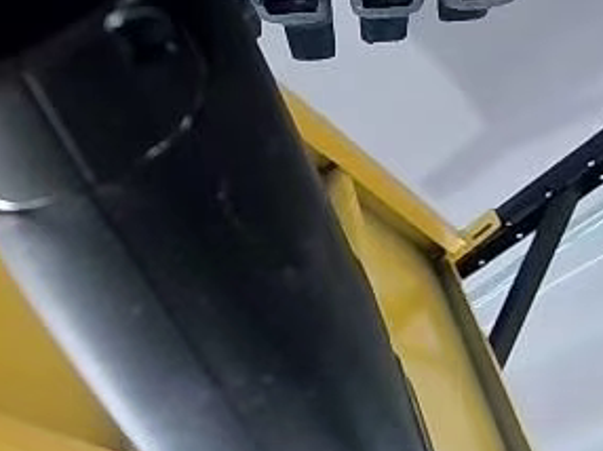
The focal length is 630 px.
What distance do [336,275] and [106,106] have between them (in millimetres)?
27

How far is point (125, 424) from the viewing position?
67 mm

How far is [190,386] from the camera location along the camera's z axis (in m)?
0.06

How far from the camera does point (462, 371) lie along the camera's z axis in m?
0.59

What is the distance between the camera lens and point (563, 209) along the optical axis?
0.74m

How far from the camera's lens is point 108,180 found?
1.98 inches

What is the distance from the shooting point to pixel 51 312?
59 millimetres

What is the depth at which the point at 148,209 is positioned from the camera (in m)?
0.05

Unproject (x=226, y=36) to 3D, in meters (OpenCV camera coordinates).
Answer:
(-0.006, -0.016, 0.053)

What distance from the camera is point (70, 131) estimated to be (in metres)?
0.05

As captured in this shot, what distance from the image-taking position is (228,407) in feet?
0.20

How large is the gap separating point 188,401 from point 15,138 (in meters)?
0.03

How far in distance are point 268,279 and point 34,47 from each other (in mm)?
26

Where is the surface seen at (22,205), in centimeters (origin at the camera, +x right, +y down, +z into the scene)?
(-2.2, -0.2, 5.2)

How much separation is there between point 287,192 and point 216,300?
0.038 feet

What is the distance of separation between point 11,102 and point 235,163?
17 millimetres

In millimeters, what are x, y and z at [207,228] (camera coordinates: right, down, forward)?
(-8, 0, 54)

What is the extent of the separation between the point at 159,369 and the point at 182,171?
2.0 cm
